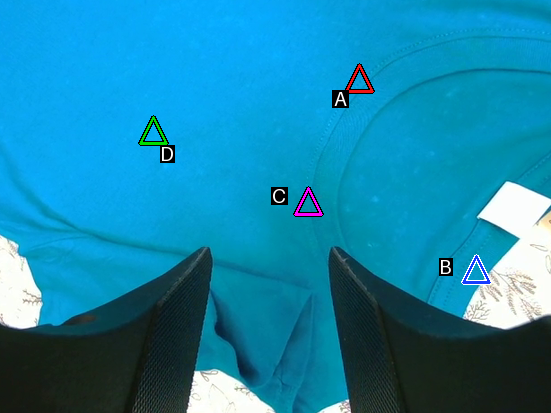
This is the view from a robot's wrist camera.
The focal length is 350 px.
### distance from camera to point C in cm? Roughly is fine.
21 cm

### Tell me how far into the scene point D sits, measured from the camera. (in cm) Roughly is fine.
22 cm

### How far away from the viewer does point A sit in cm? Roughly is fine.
20 cm

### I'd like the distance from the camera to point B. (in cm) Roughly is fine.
20 cm

